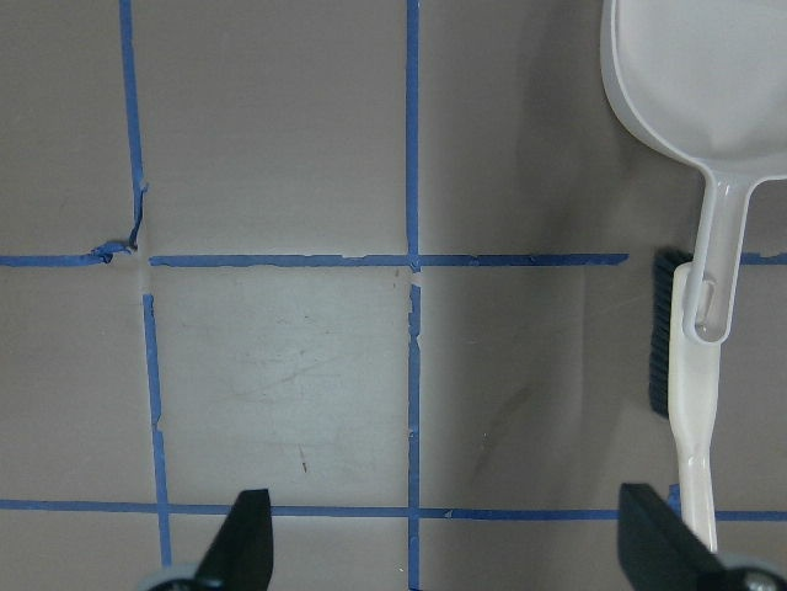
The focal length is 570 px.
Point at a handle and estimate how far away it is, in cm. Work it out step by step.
Location: (728, 191)
Opposite edges: (703, 343), (732, 175)
Apparent size = √((732 − 703)² + (343 − 175)²) = 170 px
True size ≈ 12.3 cm
Depth = focal length × true size ÷ apparent size = 570 × 12.3 ÷ 170 = 41.2 cm
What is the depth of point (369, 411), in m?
0.520
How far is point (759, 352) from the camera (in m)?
0.498
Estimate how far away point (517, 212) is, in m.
0.487
